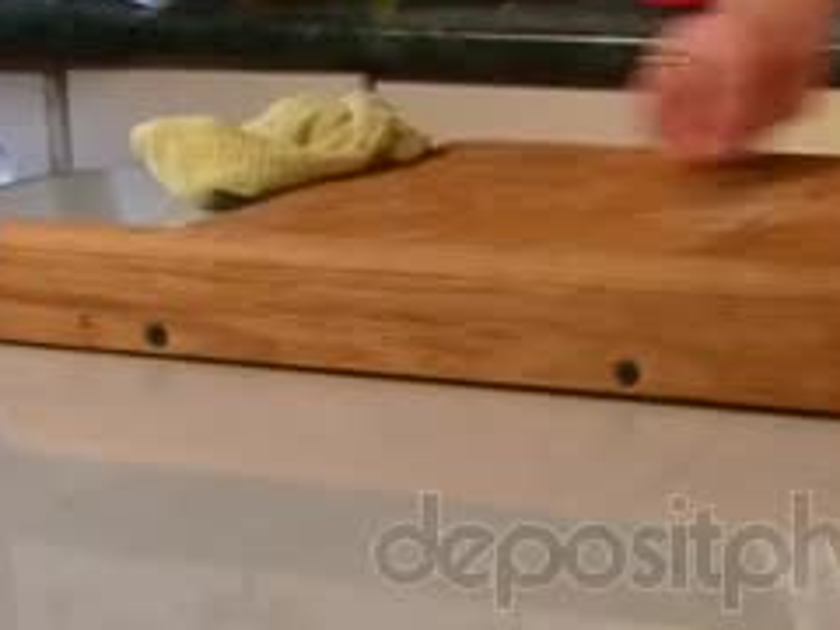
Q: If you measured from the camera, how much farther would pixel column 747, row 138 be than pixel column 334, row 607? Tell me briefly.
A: About 0.46 m further away.
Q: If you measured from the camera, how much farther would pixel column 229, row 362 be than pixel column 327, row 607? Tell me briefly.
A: About 0.27 m further away.
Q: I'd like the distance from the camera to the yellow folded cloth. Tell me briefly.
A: The yellow folded cloth sits about 1.61 m away.
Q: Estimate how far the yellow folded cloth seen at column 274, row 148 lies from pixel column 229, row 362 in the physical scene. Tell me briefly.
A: About 0.22 m.
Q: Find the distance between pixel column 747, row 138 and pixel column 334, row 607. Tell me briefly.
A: It comes to 0.51 m.
